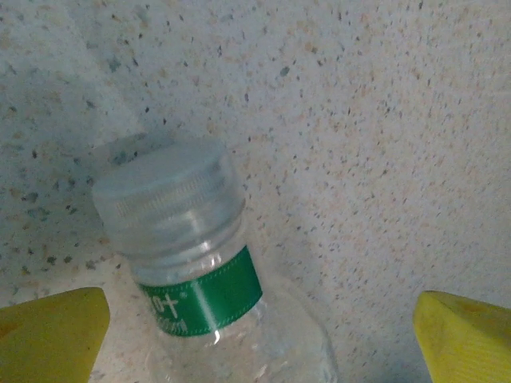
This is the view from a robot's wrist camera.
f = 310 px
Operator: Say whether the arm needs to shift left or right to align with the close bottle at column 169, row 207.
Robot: I'm going with left.
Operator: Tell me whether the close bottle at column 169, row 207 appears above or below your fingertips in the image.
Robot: The close bottle at column 169, row 207 appears above the fingertips in the image.
